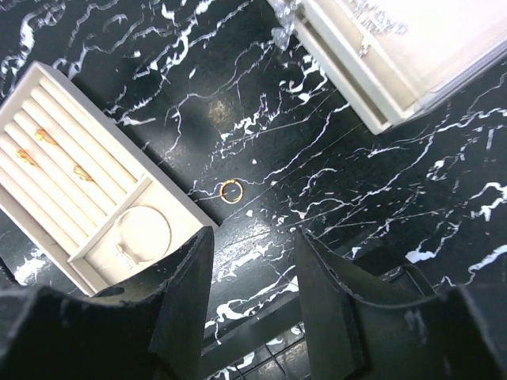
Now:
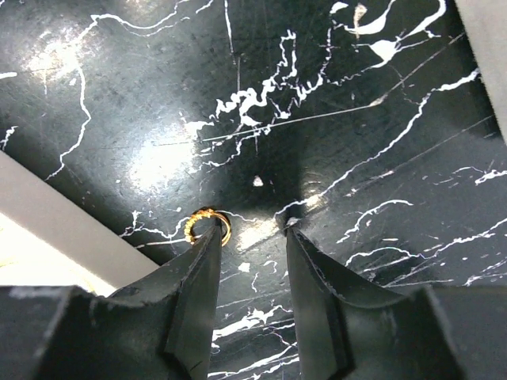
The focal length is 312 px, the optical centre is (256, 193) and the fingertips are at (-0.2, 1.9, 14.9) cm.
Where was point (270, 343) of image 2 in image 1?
[268, 273]
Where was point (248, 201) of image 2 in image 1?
[250, 172]
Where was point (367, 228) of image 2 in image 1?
[314, 186]
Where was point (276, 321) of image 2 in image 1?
[270, 254]
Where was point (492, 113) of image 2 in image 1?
[362, 121]
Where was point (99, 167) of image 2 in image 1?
[181, 157]
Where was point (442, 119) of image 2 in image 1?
[339, 125]
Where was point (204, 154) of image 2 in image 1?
[228, 149]
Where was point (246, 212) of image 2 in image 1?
[249, 179]
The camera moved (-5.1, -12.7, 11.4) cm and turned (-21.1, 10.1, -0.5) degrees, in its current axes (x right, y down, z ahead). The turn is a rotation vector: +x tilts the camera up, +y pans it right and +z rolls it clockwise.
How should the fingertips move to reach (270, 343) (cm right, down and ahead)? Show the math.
Match in image 1: (268, 273)
Lens distortion: small
Without the rotation = (268, 273) rotated by (21.1, -10.1, 0.5) degrees = (212, 156)
Shift in y = 156 - 343 = -187 px
Pixels from centre = 156 - 193 = -37 px
Depth = (focal length · move down - pixels from centre · move ahead) / shift = (312 · (-12.7) - (-37) · 11.4) / (-187) = (-3962.4 - (-421.8)) / (-187) = -3540.6 / (-187) = 18.9 cm
Right of the camera = (x - centre x) · depth / focal length = (270 - 256) · 18.9 / 312 = 0.8 cm
Down from the camera = (y - centre y) · depth / focal length = (343 - 193) · 18.9 / 312 = 9.1 cm
Offset = (right, down, depth) - fingertips = (0.8, 9.1, 18.9) - (-0.2, 1.9, 14.9) = (1.0, 7.2, 4.0) cm
If I closed now, would that point be between the fingertips? no
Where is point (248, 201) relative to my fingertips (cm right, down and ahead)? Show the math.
Match in image 1: (250, 172)
Lens distortion: small
Without the rotation = (250, 172) rotated by (21.1, -10.1, 0.5) degrees = (191, 45)
Shift in y = 45 - 201 = -156 px
Pixels from centre = 45 - 193 = -148 px
Depth = (focal length · move down - pixels from centre · move ahead) / shift = (312 · (-12.7) - (-148) · 11.4) / (-156) = (-3962.4 - (-1687.2)) / (-156) = -2275.2 / (-156) = 14.6 cm
Right of the camera = (x - centre x) · depth / focal length = (248 - 256) · 14.6 / 312 = -0.4 cm
Down from the camera = (y - centre y) · depth / focal length = (201 - 193) · 14.6 / 312 = 0.4 cm
Offset = (right, down, depth) - fingertips = (-0.4, 0.4, 14.6) - (-0.2, 1.9, 14.9) = (-0.2, -1.5, -0.3) cm
If I closed now, would that point be between the fingertips? maybe
